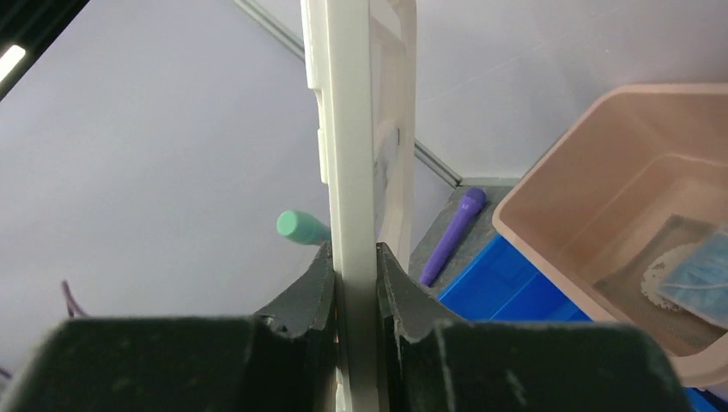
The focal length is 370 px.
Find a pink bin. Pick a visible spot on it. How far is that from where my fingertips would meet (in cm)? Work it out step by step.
Where the fingertips would meet: pixel (358, 249), depth ≈ 15.0 cm
Pink bin: pixel (558, 172), depth ≈ 45.0 cm
Ahead = object depth − fingertip depth = 45.0 − 15.0 = 30.0 cm
Right of the fingertips ≈ 24.1 cm
Down from the fingertips ≈ -6.0 cm
Total distance = √(ahead² + right² + down²) = √(30.0² + 24.1² + (-6.0)²) = 38.9 cm
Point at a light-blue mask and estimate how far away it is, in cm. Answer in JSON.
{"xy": [700, 279], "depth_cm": 36.2}
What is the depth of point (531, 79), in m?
0.505
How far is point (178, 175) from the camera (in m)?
0.866
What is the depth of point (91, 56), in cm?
80.5
